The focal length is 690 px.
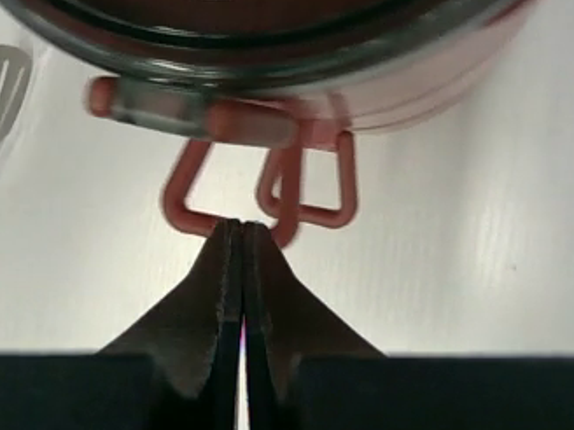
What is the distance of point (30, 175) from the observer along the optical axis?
1.289 ft

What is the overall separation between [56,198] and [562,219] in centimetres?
27.0

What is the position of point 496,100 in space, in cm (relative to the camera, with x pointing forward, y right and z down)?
(33.7, 10.2, -5.7)

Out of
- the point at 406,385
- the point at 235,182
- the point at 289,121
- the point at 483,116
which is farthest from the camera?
the point at 235,182

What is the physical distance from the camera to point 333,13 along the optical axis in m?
0.109

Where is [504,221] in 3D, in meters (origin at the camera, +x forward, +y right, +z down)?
(0.341, 0.106, 0.002)

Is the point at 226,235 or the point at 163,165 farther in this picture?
the point at 163,165

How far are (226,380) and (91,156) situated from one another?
329mm

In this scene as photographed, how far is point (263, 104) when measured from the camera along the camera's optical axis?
0.402 feet

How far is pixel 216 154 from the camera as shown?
37.0 centimetres

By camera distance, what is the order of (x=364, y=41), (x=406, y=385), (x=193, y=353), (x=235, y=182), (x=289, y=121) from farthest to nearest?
(x=235, y=182) → (x=289, y=121) → (x=364, y=41) → (x=193, y=353) → (x=406, y=385)

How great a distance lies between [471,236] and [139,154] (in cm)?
18.2

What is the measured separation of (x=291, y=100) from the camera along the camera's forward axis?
0.123 metres

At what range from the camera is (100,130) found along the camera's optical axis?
382 mm

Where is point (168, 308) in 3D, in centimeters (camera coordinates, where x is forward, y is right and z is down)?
(9.8, -1.7, 1.3)

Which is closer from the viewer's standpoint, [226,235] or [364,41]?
[364,41]

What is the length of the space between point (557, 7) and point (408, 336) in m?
0.177

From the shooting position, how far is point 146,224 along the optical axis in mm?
380

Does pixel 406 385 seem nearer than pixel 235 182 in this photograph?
Yes

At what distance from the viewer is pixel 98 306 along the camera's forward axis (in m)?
0.390

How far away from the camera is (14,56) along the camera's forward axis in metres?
0.389

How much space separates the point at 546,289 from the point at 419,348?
0.224 feet

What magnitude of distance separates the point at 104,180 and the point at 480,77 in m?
0.210
